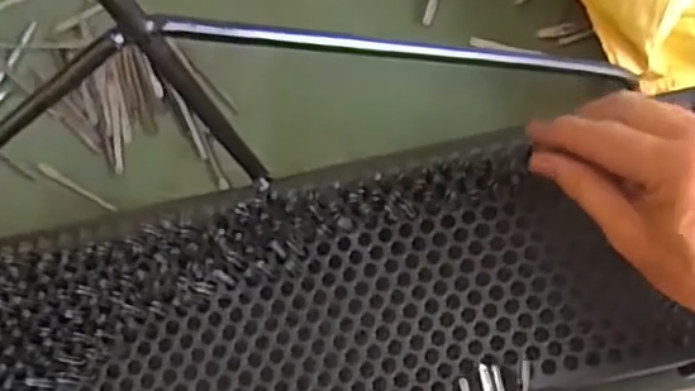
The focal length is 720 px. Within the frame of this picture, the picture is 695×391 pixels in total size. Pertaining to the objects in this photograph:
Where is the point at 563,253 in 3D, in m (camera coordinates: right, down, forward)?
(0.116, 0.032, 0.371)

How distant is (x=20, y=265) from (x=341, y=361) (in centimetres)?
18.8

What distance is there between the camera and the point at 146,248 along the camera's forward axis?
0.407 meters

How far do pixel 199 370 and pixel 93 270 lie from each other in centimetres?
8.2

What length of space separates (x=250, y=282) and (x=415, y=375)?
0.345ft

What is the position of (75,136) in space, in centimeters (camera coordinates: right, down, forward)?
(-18.3, -3.7, 52.3)

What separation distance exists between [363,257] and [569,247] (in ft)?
0.363

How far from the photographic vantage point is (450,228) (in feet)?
1.263

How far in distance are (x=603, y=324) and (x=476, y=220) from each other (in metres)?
0.087

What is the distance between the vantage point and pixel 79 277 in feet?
1.348

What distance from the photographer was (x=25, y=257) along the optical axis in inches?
16.59

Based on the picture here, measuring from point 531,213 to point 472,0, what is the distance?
189mm

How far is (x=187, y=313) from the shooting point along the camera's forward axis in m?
0.398

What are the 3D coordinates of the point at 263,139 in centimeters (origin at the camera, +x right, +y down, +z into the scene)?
(-5.3, -3.4, 49.2)

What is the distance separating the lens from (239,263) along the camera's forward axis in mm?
398

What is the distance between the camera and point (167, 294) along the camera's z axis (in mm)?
400

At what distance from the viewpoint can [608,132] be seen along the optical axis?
0.311 m

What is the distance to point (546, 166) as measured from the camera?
0.343 m
